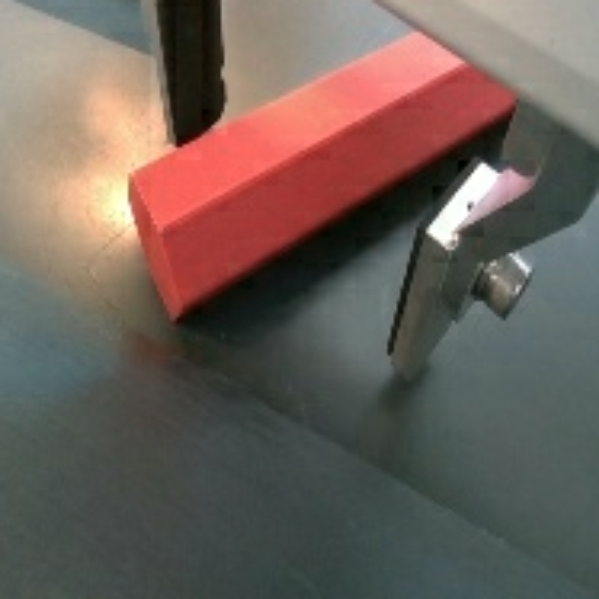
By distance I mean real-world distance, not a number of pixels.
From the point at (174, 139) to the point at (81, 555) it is 12.1 cm.
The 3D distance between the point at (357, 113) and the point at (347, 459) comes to 7.5 cm.
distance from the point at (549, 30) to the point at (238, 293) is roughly 9.8 cm
